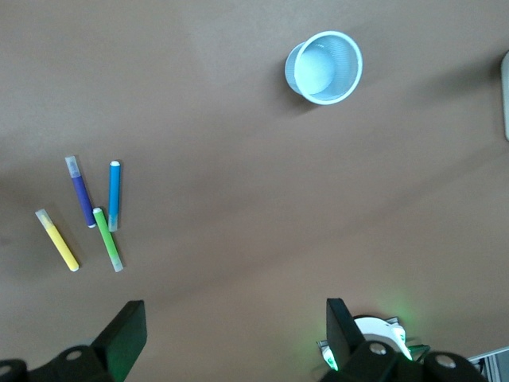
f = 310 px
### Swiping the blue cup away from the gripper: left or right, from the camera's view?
right

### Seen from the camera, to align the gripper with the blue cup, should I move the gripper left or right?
right

